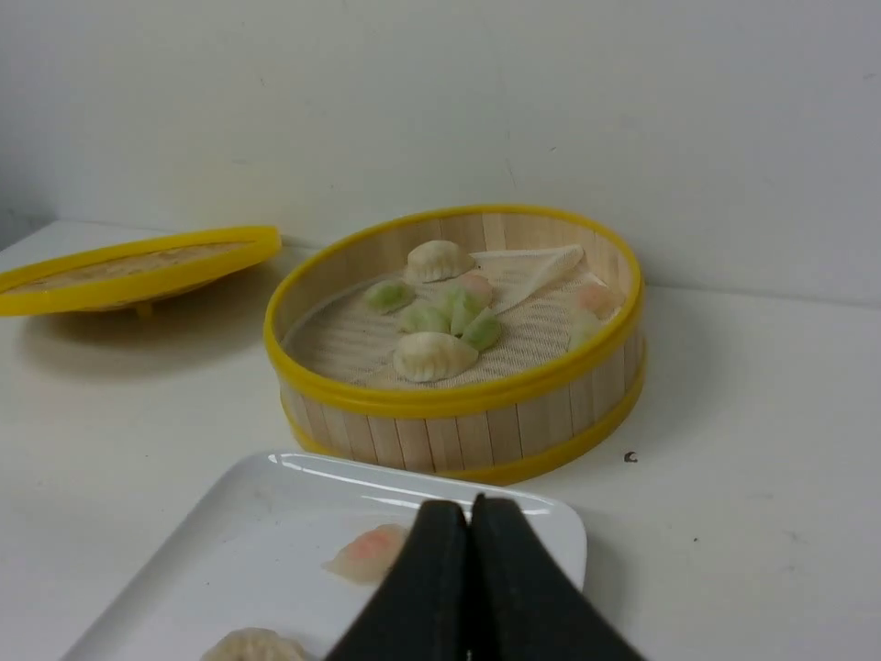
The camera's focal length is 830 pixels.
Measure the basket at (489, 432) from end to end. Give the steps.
True size ~ 25.1 cm
Edge pixels: (265, 344), (644, 344)
Apparent size = 644 - 265 = 379 px
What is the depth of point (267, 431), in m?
0.589
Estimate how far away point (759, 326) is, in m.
0.604
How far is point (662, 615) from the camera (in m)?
0.414
